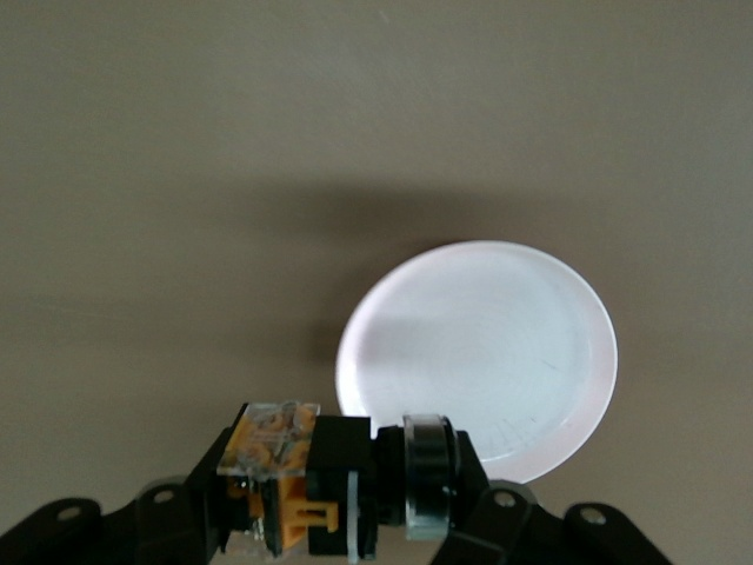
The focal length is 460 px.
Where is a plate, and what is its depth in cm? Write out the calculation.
Pixel: (485, 334)
Edge pixels: (359, 305), (609, 399)
Apparent span = √((609 − 359)² + (399 − 305)²) = 267 px
True span ≈ 18.0 cm
Distance = focal length × true span ÷ apparent span = 460 × 18.0 ÷ 267 = 31.0 cm
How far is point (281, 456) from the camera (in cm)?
12.2
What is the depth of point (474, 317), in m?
0.305
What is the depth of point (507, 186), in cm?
28.2
